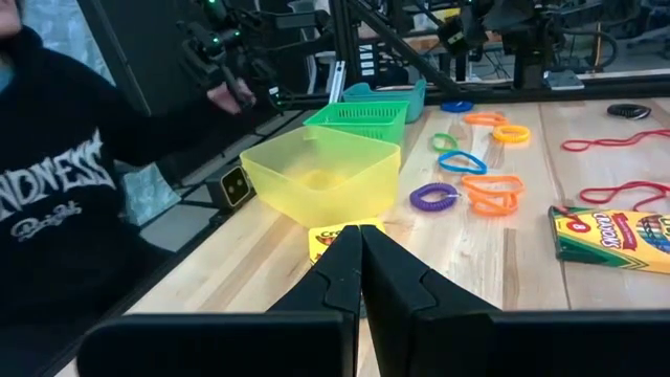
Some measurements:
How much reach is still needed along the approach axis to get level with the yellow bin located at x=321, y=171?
0.39 meters

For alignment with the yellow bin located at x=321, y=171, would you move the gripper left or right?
left

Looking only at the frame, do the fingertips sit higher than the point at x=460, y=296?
yes

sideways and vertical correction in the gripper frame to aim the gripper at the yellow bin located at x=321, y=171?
0.03 meters to the left; 0.10 meters down

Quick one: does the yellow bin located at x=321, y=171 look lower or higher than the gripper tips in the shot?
higher

